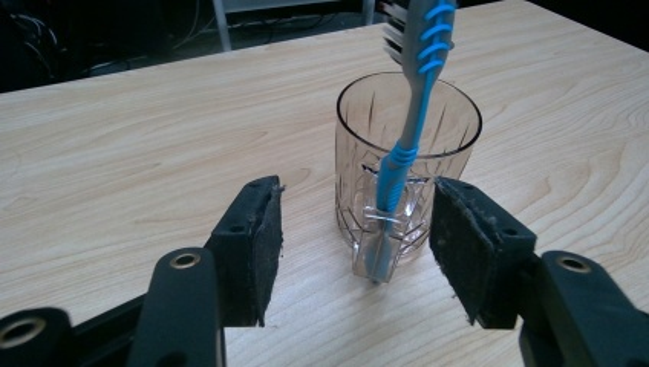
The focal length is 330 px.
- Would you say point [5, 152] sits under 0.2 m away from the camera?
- no
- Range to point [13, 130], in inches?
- Around 12.2 in.
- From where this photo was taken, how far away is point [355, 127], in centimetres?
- It's about 22.5 cm away.
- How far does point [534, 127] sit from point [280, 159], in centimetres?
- Close to 25.7 cm.
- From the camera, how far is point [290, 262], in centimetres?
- Close to 22.7 cm.
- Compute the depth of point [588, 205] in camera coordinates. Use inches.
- I'd say 10.5 in.
